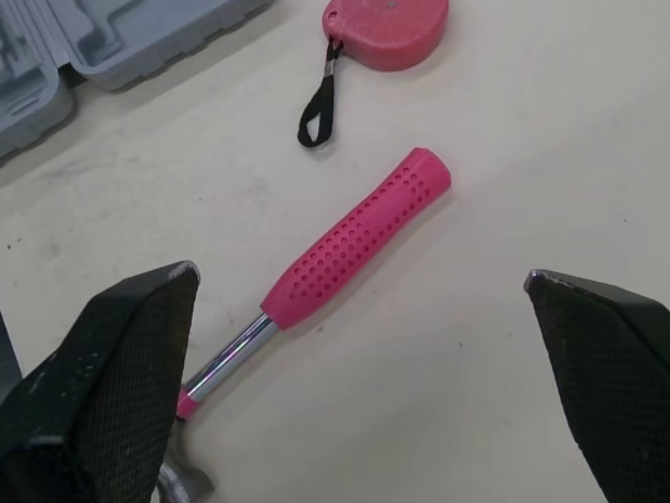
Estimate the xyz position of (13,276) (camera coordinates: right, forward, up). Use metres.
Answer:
(-0.155, 0.233, -0.012)

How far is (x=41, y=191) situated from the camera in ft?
0.806

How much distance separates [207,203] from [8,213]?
105 mm

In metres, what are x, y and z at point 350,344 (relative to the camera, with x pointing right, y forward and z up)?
(0.006, 0.205, -0.039)

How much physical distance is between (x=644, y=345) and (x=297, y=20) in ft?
0.793

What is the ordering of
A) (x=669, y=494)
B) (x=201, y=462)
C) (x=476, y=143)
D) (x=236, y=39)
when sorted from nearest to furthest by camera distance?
(x=669, y=494) < (x=201, y=462) < (x=476, y=143) < (x=236, y=39)

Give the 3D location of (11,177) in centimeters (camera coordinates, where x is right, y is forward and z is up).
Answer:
(-16.8, 25.0, 3.8)

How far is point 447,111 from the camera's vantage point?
0.761 feet

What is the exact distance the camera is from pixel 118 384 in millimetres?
63

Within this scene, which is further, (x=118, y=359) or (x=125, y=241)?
(x=125, y=241)

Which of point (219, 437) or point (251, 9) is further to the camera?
point (251, 9)

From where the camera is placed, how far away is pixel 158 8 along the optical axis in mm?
263

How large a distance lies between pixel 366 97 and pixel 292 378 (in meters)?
0.137

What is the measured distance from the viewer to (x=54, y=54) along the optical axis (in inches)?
9.64

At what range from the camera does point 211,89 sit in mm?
251

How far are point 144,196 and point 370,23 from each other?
0.457 ft

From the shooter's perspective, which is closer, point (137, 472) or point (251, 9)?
point (137, 472)

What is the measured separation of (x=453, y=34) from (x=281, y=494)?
225mm

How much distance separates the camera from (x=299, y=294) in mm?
203

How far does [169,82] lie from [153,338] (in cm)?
21.5

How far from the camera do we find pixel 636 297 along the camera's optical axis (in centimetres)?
7.7

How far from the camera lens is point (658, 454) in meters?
0.065

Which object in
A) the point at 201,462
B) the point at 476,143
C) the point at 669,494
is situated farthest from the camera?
the point at 476,143
